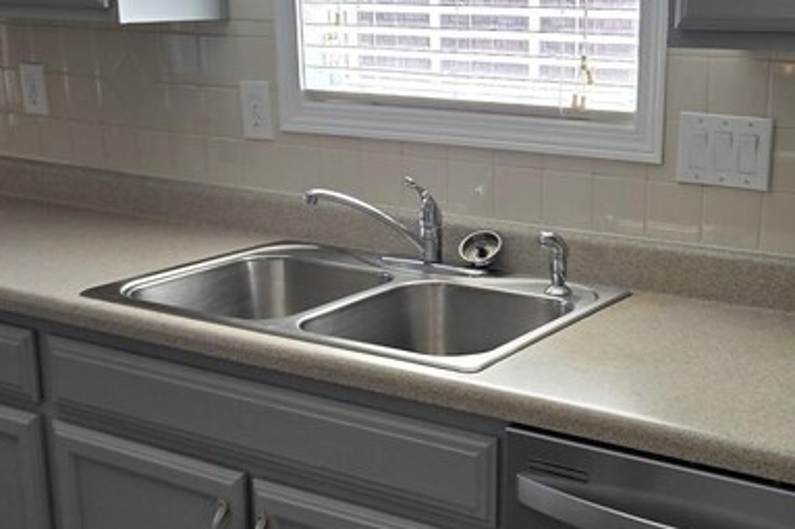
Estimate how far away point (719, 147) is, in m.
2.07
